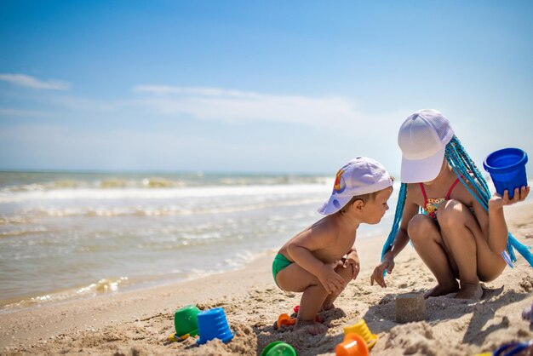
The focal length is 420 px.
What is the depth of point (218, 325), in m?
2.454
